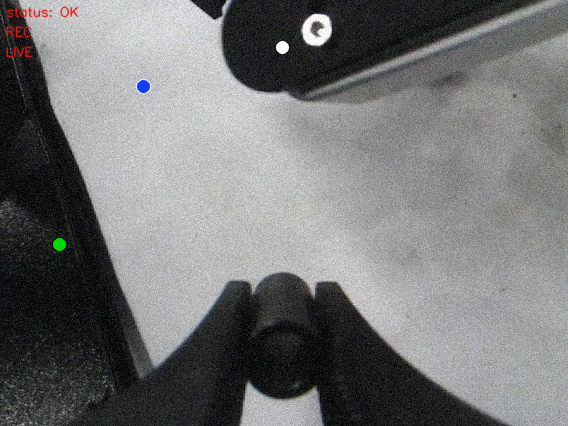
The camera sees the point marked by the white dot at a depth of 9 centimetres.
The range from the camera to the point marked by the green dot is 23 centimetres.
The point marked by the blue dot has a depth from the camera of 27 centimetres.
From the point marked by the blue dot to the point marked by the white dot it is 20 centimetres.
